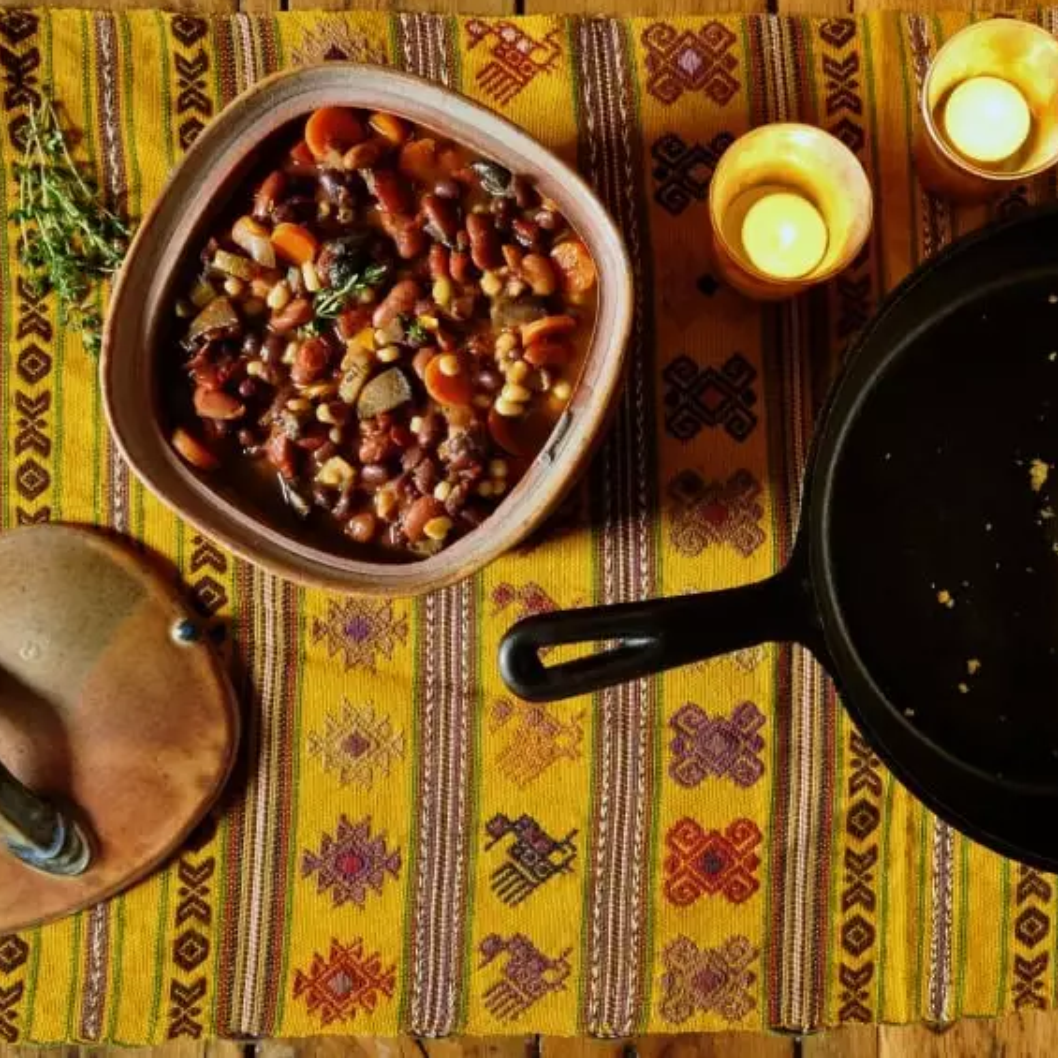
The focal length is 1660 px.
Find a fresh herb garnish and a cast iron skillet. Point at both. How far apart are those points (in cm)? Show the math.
Fresh herb garnish: at (64, 223), depth ≈ 69.2 cm
Cast iron skillet: at (1002, 570), depth ≈ 69.1 cm
Gap across the image ≈ 41.8 cm
Depth gap = 69.2 − 69.1 = 0.1 cm
Straight-line distance = √(gap across the image² + depth gap²) = √(41.8² + 0.1²) = 41.8 cm
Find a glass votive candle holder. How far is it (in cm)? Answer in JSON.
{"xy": [999, 107], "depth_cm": 69.1}
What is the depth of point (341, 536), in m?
0.64
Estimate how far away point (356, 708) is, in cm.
69.9
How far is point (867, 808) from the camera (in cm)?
70.5
